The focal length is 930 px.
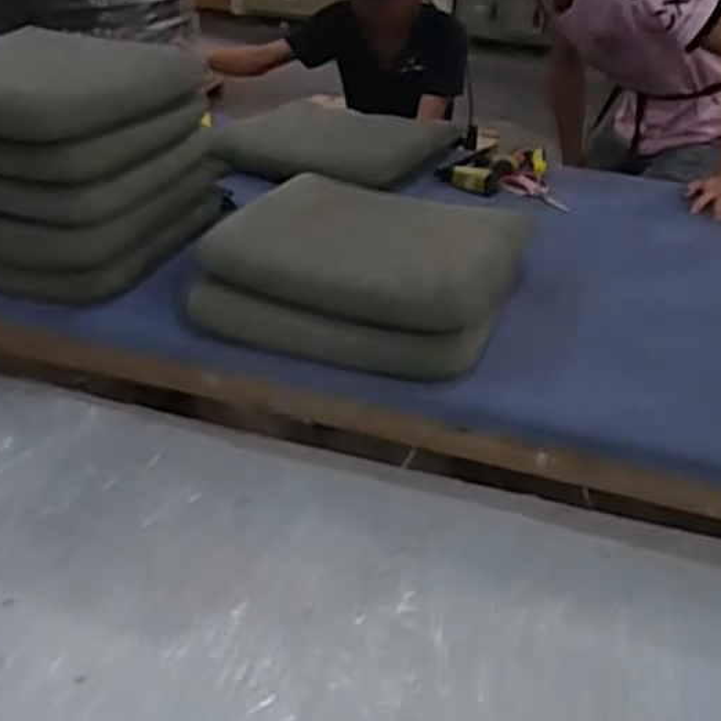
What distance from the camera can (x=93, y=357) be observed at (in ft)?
5.025

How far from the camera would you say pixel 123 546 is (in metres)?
1.217

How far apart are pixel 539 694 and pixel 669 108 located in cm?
150.0

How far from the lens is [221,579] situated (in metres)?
1.181

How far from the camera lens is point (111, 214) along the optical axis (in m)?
1.407

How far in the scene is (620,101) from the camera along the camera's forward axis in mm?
2252

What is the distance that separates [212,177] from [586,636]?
112.2 centimetres

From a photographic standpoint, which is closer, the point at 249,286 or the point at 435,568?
the point at 435,568

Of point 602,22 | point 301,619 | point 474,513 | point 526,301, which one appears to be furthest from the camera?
point 602,22

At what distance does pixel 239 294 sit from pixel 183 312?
10.2 cm

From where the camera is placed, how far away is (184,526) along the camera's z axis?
1259 millimetres

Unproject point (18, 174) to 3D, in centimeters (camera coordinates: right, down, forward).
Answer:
(-52.2, -28.4, 141.4)

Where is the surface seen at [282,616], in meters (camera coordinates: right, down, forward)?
(-0.093, 0.306, 1.125)

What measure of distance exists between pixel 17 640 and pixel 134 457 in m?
0.336

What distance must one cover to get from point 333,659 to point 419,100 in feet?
5.685

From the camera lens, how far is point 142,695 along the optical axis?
101.7 centimetres

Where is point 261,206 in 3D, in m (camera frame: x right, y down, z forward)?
(-0.154, -0.240, 1.443)

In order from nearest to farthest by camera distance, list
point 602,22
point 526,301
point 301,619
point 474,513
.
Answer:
point 301,619 → point 474,513 → point 526,301 → point 602,22

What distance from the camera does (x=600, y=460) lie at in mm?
1311

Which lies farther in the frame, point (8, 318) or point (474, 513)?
point (8, 318)

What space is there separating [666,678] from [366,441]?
0.524 metres

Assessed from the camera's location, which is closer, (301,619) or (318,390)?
(301,619)

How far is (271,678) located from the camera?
103.9 centimetres
